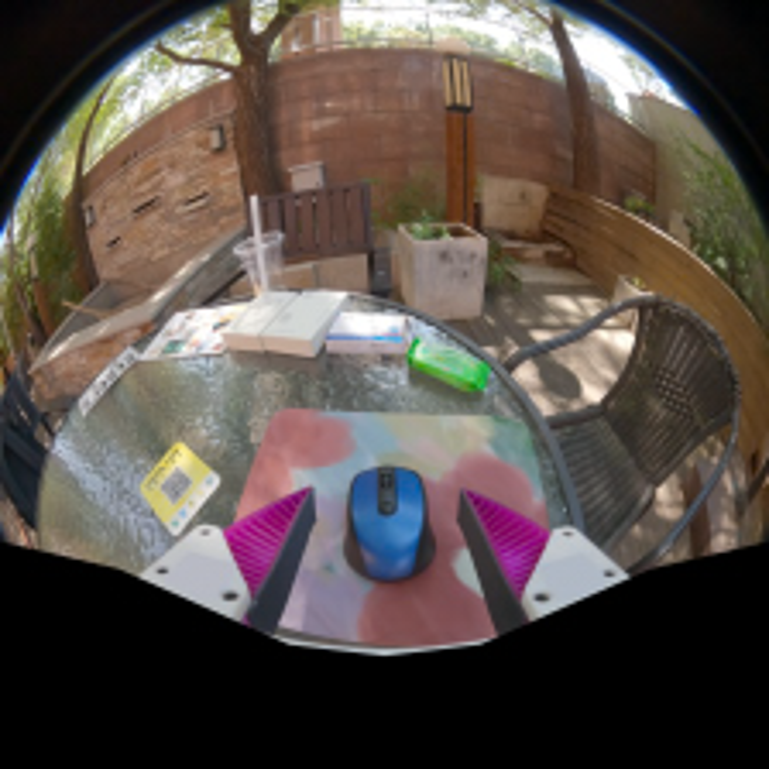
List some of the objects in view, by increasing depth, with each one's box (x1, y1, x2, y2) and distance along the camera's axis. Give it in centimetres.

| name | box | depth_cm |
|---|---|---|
| blue computer mouse | [343, 467, 436, 580] | 17.2 |
| yellow QR code card | [141, 443, 220, 536] | 23.6 |
| colorful mouse pad | [237, 409, 549, 645] | 24.9 |
| green plastic bottle | [409, 336, 491, 391] | 31.4 |
| white box | [261, 292, 347, 357] | 36.7 |
| white box | [220, 292, 299, 350] | 36.9 |
| white box | [326, 312, 409, 354] | 37.1 |
| clear plastic cup | [233, 230, 285, 295] | 42.0 |
| brown wooden chair | [261, 182, 391, 295] | 97.3 |
| white stone planter | [398, 223, 487, 319] | 156.0 |

